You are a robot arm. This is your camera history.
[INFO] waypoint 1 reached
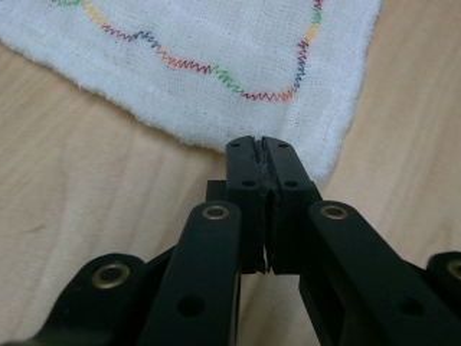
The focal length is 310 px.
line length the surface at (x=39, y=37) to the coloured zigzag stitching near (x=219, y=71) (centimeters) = 7.5
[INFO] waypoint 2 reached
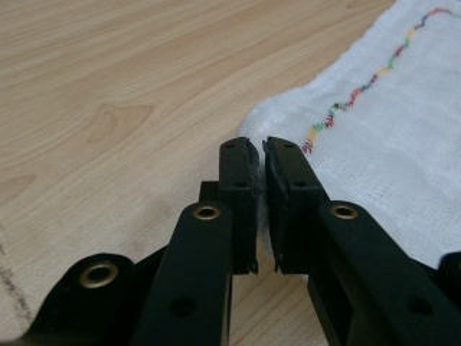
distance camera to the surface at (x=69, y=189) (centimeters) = 14.3
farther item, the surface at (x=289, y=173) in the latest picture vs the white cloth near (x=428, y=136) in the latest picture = white cloth near (x=428, y=136) in the latest picture
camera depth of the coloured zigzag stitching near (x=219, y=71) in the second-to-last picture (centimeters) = 12.7
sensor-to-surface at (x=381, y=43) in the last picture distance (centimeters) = 21.6
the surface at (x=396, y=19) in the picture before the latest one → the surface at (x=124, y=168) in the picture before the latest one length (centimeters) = 13.7
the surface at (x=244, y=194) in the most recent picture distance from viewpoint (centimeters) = 8.3
